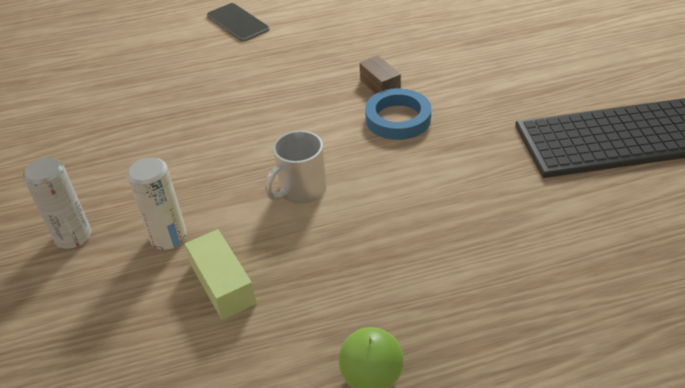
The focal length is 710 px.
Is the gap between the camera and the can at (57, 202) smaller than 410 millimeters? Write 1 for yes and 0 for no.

0

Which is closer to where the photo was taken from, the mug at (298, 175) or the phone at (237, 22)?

the mug

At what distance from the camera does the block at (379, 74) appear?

1224 millimeters

